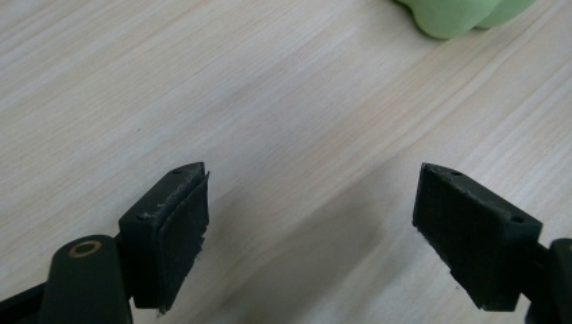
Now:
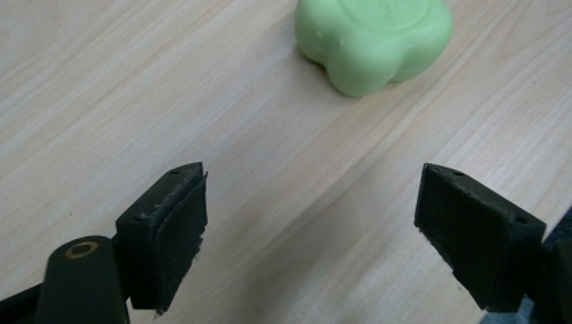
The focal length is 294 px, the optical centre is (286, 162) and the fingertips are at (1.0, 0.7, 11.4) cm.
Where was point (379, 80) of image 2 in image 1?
[474, 18]
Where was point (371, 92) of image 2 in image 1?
[459, 34]
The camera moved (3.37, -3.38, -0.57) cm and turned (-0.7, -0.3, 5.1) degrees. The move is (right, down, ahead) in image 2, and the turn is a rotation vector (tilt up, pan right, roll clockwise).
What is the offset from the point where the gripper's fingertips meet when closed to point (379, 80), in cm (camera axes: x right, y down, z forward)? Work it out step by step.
Match in image 1: (474, 18)
Lens distortion: small
Corrected for the turn = (474, 18) rotated by (0.7, 0.3, -5.1) degrees = (464, -3)
Shift in x = 464 - 379 = 85 px
Pixels from centre = 464 - 286 = 178 px
Depth = (focal length * move right - pixels from centre * move ahead) / shift = (294 * 3.37 - 178 * (-0.57)) / 85 = (990.78 - (-101.46)) / 85 = 1092.24 / 85 = 12.8 cm
Right of the camera = (x - centre x) * depth / focal length = (379 - 286) * 12.8 / 294 = 4.0 cm
Down from the camera = (y - centre y) * depth / focal length = (80 - 162) * 12.8 / 294 = -3.6 cm
Offset = (right, down, depth) - fingertips = (4.0, -3.6, 12.8) - (1.0, 0.7, 11.4) = (3.0, -4.3, 1.4) cm
If I closed now, would that point be between the fingertips? no
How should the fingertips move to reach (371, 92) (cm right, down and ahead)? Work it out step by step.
Match in image 1: (459, 34)
Lens distortion: small
Corrected for the turn = (459, 34) rotated by (0.7, 0.3, -5.1) degrees = (450, 14)
Shift in x = 450 - 371 = 79 px
Pixels from centre = 450 - 286 = 164 px
Depth = (focal length * move right - pixels from centre * move ahead) / shift = (294 * 3.37 - 164 * (-0.57)) / 79 = (990.78 - (-93.48)) / 79 = 1084.26 / 79 = 13.7 cm
Right of the camera = (x - centre x) * depth / focal length = (371 - 286) * 13.7 / 294 = 4.0 cm
Down from the camera = (y - centre y) * depth / focal length = (92 - 162) * 13.7 / 294 = -3.3 cm
Offset = (right, down, depth) - fingertips = (4.0, -3.3, 13.7) - (1.0, 0.7, 11.4) = (3.0, -4.0, 2.3) cm
If I closed now, would that point be between the fingertips? no
